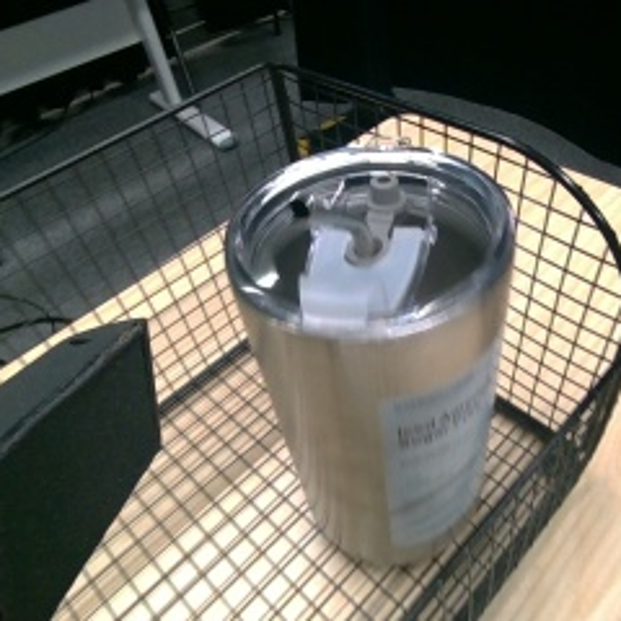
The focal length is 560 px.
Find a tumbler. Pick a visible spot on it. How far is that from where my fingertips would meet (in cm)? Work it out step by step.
Where the fingertips would meet: pixel (425, 348), depth ~ 11.4 cm
Tumbler: pixel (379, 360), depth ~ 14.9 cm
Ahead = object depth - fingertip depth = 14.9 - 11.4 = 3.5 cm
Right of the fingertips ~ -0.9 cm
Down from the fingertips ~ 0.6 cm
Straight-line distance = sqrt(ahead**2 + right**2 + down**2) = sqrt(3.5**2 + (-0.9)**2 + 0.6**2) = 3.7 cm
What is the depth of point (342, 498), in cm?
21.0
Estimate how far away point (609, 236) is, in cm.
20.3
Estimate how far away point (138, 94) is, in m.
2.02
